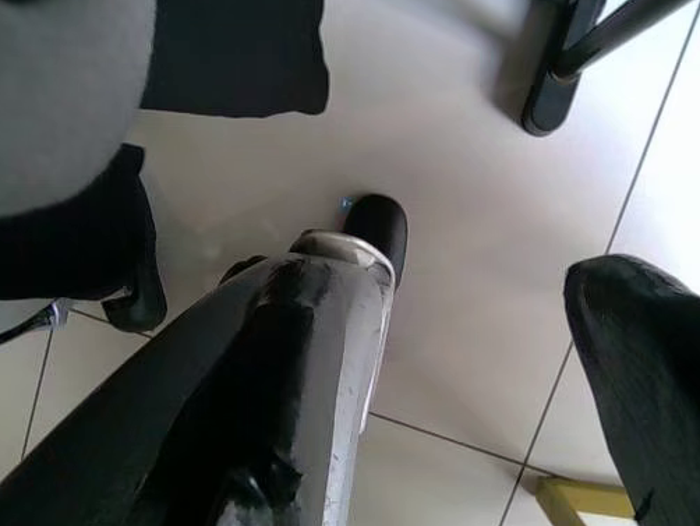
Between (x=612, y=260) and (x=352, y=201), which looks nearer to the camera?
(x=612, y=260)

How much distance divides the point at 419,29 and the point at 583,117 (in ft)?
0.67

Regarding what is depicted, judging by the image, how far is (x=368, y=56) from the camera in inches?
23.54

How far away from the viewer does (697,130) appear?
0.59 metres

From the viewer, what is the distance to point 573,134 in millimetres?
607

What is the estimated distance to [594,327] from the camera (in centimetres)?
9.3

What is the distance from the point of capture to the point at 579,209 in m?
0.63

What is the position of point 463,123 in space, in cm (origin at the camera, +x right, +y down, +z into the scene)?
(12.5, -15.3, 61.0)

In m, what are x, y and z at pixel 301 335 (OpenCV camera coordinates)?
(-0.006, 0.009, 0.070)

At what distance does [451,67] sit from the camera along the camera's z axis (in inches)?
23.43

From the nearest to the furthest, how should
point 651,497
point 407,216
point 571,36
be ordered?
point 651,497 < point 571,36 < point 407,216

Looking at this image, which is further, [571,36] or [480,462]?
[480,462]

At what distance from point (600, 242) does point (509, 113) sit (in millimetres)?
181

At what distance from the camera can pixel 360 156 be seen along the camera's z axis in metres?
0.63

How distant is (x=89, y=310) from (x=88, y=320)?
0.01 m

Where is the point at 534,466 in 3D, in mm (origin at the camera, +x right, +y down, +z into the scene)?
(227, 249, 697)

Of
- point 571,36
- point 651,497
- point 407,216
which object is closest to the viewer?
point 651,497

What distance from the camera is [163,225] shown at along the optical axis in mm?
670

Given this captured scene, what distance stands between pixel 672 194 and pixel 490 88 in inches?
9.25

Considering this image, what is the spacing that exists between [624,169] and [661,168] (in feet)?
0.13

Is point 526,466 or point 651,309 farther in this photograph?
point 526,466

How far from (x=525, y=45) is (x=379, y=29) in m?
0.15

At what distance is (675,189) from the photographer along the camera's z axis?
0.61m
